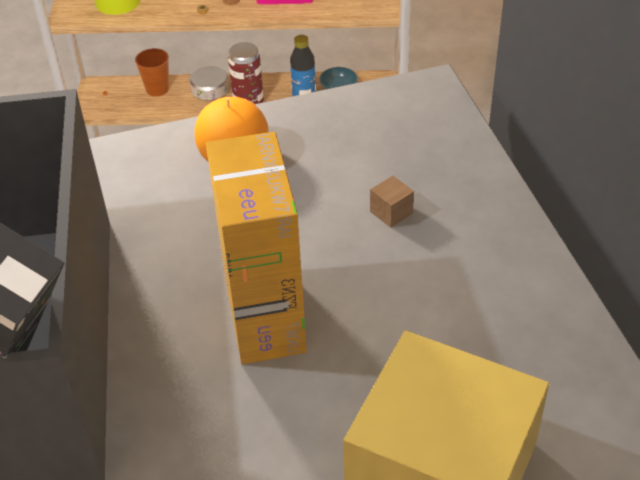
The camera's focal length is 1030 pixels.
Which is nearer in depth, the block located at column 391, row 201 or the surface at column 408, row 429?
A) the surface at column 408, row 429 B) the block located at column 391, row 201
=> A) the surface at column 408, row 429
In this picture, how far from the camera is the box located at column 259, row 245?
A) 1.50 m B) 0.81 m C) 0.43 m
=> B) 0.81 m
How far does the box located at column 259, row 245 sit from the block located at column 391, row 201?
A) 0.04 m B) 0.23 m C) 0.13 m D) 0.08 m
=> B) 0.23 m
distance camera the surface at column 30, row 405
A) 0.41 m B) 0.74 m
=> B) 0.74 m
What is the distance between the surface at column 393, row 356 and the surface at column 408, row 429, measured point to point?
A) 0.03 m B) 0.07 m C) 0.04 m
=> B) 0.07 m
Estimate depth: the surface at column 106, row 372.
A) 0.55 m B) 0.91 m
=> B) 0.91 m
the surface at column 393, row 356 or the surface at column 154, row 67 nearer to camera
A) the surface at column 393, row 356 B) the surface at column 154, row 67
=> A) the surface at column 393, row 356
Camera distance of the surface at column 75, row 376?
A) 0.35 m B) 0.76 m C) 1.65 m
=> B) 0.76 m
